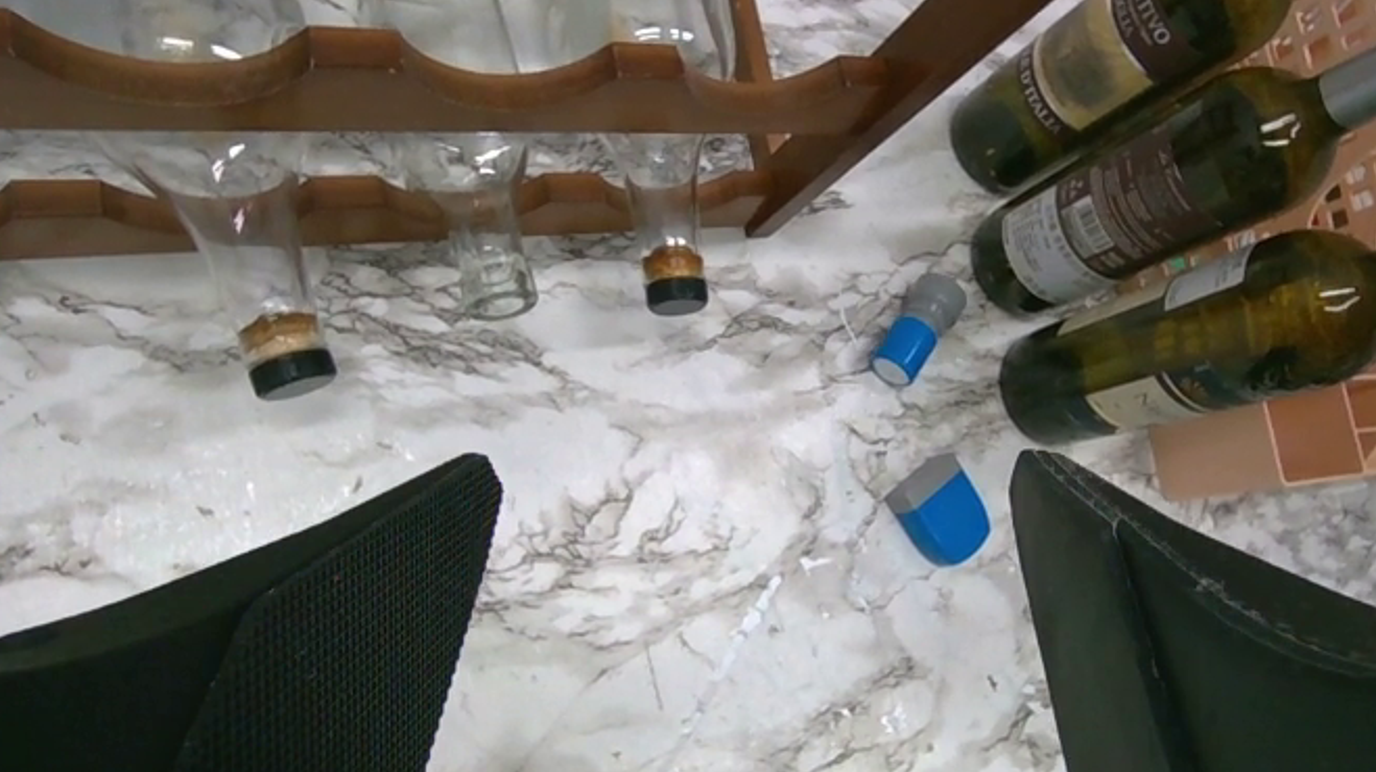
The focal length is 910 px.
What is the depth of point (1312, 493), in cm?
66.8
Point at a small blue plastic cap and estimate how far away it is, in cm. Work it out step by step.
Pixel: (907, 347)
Endpoints: (884, 381), (923, 322)
Size in pixels = sqrt((923 - 884)^2 + (381 - 322)^2) = 71 px
Physical size ≈ 4.0 cm
Distance from the camera = focal length * physical size / size in pixels = 910 * 4.0 / 71 = 51.3 cm
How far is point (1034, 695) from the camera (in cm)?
51.3
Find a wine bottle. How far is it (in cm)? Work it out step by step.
Pixel: (1220, 159)
Endpoints: (1222, 76), (1284, 210)
Size in pixels = sqrt((1284 - 1222)^2 + (210 - 76)^2) = 148 px
Physical size ≈ 7.0 cm
Distance from the camera = focal length * physical size / size in pixels = 910 * 7.0 / 148 = 43.0 cm
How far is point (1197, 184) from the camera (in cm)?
42.5
